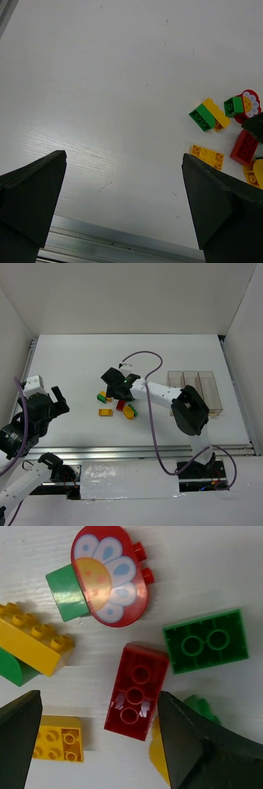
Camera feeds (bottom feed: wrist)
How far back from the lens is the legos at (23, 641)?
approximately 181 mm
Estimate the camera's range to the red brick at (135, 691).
approximately 194 mm
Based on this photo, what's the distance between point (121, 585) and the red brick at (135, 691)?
approximately 73 mm
